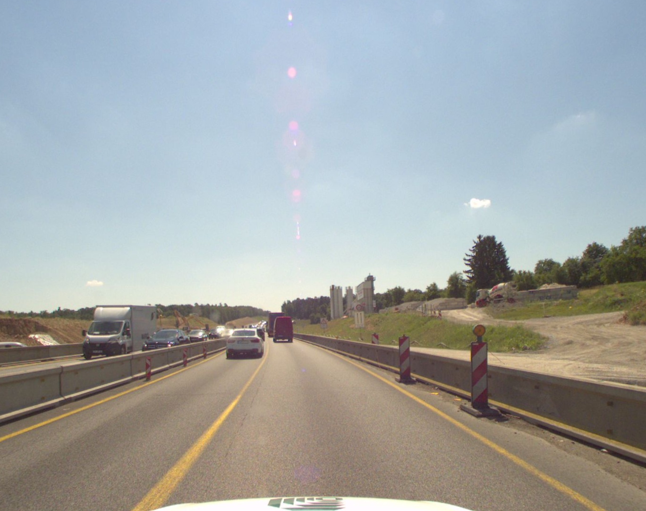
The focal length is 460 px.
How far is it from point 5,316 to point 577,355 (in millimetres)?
87169

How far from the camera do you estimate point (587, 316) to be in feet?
122

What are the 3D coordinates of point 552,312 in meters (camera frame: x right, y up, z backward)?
(24.73, -6.21, -50.84)

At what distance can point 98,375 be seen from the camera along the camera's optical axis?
1057 cm

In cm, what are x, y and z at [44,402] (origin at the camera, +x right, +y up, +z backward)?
(-532, -272, -815)

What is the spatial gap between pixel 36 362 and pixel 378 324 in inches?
2089

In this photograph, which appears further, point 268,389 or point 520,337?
point 520,337

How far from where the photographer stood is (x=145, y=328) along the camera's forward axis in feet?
89.9

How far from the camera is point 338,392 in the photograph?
10.3m

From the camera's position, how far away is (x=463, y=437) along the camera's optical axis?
19.6 ft

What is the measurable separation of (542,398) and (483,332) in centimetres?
3053

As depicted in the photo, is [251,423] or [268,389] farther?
[268,389]

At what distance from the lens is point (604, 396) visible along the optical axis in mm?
5523

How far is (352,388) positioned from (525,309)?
53.3 m

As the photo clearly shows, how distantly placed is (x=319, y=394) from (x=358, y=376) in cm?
380

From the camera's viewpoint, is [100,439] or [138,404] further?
[138,404]

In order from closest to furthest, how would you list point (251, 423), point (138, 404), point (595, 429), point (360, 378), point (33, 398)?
point (595, 429)
point (251, 423)
point (33, 398)
point (138, 404)
point (360, 378)

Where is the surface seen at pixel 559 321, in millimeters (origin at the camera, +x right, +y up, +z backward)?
(18767, -5268, -37210)

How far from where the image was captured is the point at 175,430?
6462 mm

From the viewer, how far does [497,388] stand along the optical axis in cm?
804

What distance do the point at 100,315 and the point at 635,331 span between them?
30420 mm

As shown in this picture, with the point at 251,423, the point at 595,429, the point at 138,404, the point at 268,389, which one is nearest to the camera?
the point at 595,429

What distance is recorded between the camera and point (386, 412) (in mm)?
7789
